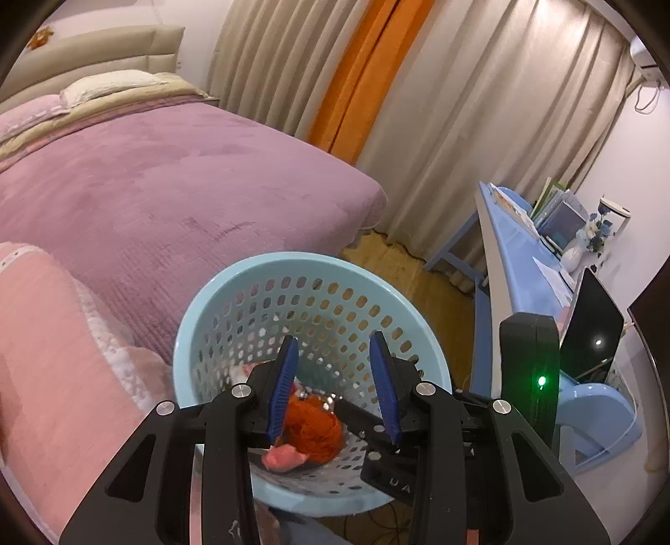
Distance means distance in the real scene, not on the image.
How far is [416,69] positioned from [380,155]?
62.8 cm

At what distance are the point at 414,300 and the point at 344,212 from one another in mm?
845

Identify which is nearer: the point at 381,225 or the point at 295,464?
the point at 295,464

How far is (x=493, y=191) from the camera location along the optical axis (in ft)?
3.48

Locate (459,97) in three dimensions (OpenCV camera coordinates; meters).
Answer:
(0.718, -1.050, 1.097)

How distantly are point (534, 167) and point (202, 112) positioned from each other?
1.93m

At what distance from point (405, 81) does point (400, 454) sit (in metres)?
1.68

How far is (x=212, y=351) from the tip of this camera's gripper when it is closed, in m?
0.15

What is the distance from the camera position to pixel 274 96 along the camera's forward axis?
4.978 feet

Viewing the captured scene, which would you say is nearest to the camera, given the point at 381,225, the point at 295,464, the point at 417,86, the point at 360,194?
the point at 295,464

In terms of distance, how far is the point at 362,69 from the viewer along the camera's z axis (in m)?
1.23

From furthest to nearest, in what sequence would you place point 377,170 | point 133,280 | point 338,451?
point 377,170
point 133,280
point 338,451

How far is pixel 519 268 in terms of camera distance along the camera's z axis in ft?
1.61

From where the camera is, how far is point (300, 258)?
28.0cm

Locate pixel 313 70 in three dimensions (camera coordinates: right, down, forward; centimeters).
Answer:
(-15.5, -140.7, 132.2)

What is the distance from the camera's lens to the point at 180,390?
0.468ft

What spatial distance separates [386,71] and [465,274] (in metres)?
1.44

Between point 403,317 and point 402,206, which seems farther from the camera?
point 402,206

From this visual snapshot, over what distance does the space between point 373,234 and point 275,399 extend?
1.76 meters

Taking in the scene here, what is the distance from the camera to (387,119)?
1.34 metres

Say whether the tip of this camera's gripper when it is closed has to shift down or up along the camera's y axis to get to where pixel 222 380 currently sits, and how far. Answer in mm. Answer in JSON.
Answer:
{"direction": "down", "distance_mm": 87}

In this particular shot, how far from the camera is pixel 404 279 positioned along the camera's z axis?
1562 mm

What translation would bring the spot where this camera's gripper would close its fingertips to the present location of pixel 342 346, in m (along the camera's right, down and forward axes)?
(0.010, 0.065, 0.242)

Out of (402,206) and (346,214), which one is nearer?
(346,214)

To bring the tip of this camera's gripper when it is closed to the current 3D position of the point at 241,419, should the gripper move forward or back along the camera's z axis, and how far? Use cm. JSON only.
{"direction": "back", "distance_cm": 6.1}

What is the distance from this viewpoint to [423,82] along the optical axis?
1124mm

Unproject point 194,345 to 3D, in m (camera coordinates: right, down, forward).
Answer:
(-0.110, 0.052, 0.175)
